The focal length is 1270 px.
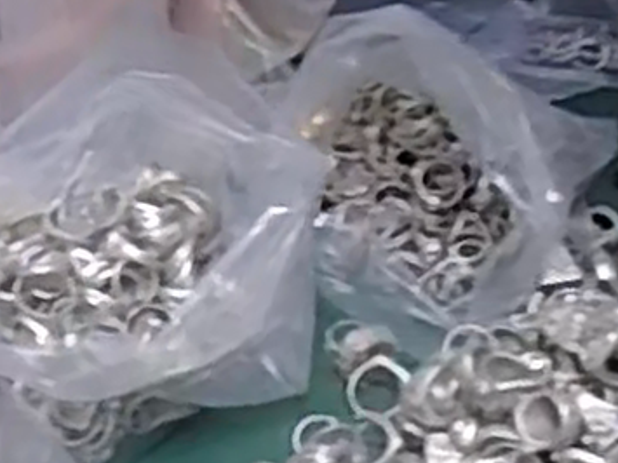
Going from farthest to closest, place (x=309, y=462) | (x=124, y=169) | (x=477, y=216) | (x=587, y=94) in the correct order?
1. (x=587, y=94)
2. (x=477, y=216)
3. (x=124, y=169)
4. (x=309, y=462)

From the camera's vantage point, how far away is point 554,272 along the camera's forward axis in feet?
1.921

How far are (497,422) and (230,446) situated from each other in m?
0.114

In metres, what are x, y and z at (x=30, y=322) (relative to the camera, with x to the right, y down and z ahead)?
(-0.107, 0.035, 0.481)

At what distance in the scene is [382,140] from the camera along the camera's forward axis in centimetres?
62.9

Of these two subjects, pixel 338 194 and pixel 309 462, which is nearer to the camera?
pixel 309 462

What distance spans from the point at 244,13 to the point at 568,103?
0.192m

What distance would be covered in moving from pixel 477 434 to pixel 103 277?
160 mm

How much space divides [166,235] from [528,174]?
15.8 centimetres

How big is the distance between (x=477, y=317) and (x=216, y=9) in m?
0.223

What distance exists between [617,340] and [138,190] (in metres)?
0.200

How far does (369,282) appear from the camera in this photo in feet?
2.007

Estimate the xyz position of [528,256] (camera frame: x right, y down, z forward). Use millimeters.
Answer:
(94, 11, 565)

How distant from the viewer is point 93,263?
19.63 inches

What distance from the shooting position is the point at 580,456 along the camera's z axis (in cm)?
48.1

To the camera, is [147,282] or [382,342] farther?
[382,342]

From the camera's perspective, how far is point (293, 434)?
54.0 centimetres

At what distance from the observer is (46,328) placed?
0.488m

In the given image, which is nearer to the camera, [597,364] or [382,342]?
[597,364]

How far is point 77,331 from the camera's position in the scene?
1.615 ft

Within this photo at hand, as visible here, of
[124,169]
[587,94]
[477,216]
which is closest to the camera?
[124,169]

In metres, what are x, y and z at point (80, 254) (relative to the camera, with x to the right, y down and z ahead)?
(-0.090, 0.009, 0.499)

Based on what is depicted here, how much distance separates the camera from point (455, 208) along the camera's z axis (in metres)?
0.625
